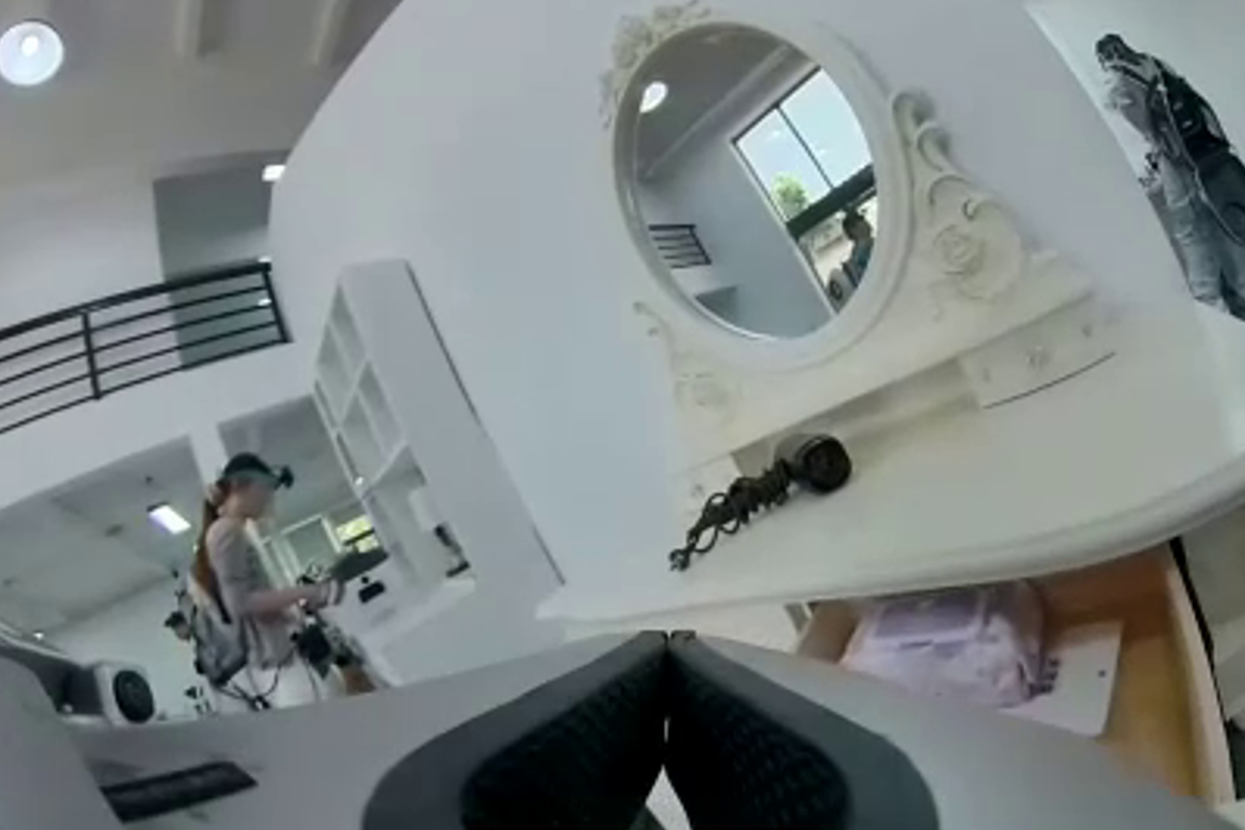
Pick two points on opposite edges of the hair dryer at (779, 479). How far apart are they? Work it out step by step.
Real size ≈ 22.1 cm
Edge pixels: (690, 527), (842, 446)
Size in pixels = sqrt((842 - 690)^2 + (527 - 446)^2) = 172 px
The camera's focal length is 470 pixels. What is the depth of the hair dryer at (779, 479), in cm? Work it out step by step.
Distance = focal length * real size / size in pixels = 470 * 22.1 / 172 = 60.4 cm
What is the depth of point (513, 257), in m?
1.156
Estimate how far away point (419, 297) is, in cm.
150.2
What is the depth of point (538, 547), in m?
1.479
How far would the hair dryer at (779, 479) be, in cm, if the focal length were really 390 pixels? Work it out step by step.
Distance = focal length * real size / size in pixels = 390 * 22.1 / 172 = 50.1 cm
